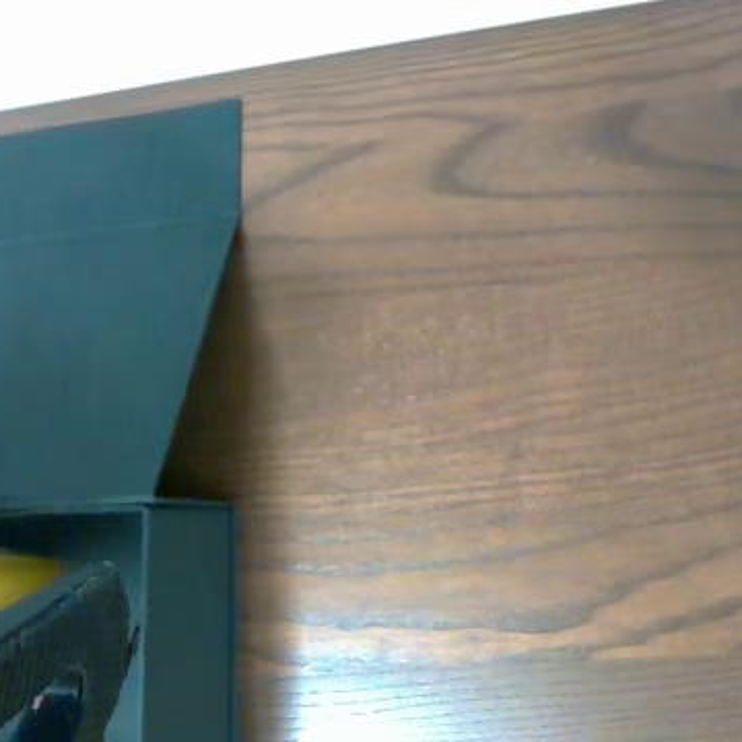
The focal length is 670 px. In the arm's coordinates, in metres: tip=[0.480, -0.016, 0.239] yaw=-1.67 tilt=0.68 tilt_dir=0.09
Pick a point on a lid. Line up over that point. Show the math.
Lid: pixel (7, 405)
Where the gripper would land: (520, 554)
Error right in the picture ~ -0.246 m
Error up in the picture ~ 0.070 m
Picture right, in the arm's axes = (cos(yaw), sin(yaw)) = (cos(-1.67), sin(-1.67)) = (-0.099, -0.995)
Picture up, in the arm's axes = (-sin(yaw), cos(yaw)) = (0.995, -0.099)
Move = error right * picture right + error up * picture up = -0.246 * (-0.099, -0.995) + 0.070 * (0.995, -0.099) = (0.094, 0.238) m
Goal = tip + move = (0.480, -0.016) + (0.094, 0.238) = (0.574, 0.222) m
Length of the move = sqrt(0.094**2 + 0.238**2) = 0.256 m
Lined up to begin with (within 0.02 m)? 0.256 >= 0.02, so no
